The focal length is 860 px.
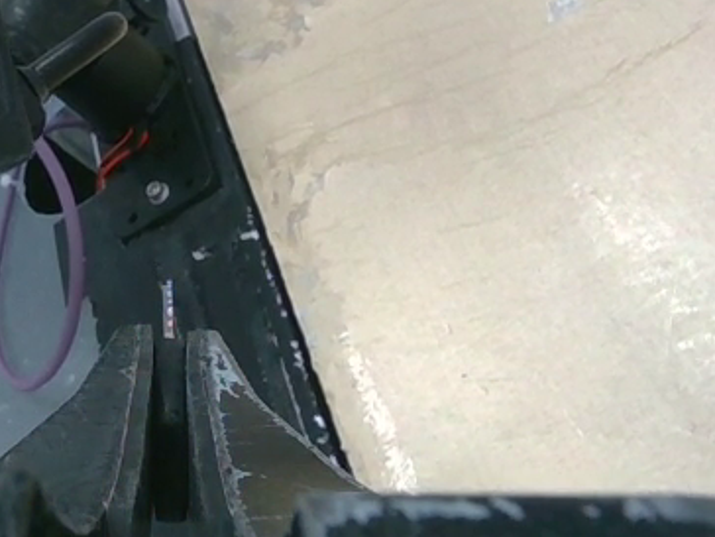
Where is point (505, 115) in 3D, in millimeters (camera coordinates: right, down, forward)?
(67, -72, 415)

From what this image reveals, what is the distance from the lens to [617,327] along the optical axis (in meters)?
0.356

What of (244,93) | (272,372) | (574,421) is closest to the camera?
(574,421)

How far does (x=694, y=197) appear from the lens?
0.363 m

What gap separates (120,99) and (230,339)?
0.167 m

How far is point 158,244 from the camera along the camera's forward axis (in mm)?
473

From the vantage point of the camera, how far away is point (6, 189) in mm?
543

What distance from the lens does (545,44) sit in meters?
0.420

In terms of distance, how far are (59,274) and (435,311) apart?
0.235 metres

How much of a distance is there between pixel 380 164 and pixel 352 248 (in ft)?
0.152

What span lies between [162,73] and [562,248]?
0.261 m

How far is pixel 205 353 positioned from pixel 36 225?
1.451ft

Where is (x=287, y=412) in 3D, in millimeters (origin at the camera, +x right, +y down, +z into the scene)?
(-33, 65, 398)

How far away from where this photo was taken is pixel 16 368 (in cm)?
47.9

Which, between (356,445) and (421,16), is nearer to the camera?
(356,445)

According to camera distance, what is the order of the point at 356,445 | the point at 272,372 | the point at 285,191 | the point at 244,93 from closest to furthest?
the point at 356,445, the point at 272,372, the point at 285,191, the point at 244,93

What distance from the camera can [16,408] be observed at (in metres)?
0.466

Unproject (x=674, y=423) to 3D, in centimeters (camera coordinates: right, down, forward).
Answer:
(10.9, 5.4, 33.4)

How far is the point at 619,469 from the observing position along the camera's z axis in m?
0.336

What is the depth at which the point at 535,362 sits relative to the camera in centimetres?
36.4

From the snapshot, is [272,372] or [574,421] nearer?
[574,421]

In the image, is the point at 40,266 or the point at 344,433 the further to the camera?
the point at 40,266

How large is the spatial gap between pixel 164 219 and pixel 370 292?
0.139m
